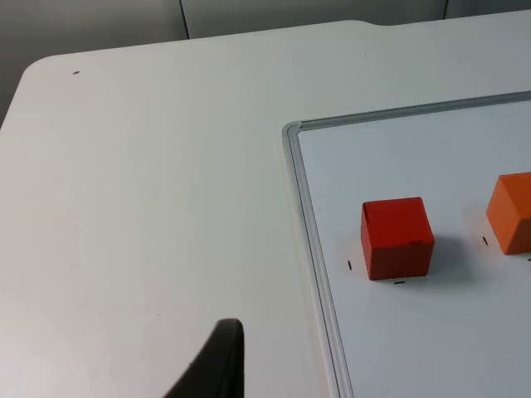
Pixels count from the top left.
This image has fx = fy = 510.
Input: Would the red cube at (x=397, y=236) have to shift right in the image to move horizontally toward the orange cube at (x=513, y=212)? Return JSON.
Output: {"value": "yes"}
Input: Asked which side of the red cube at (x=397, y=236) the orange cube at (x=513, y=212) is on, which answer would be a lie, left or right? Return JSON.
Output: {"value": "left"}
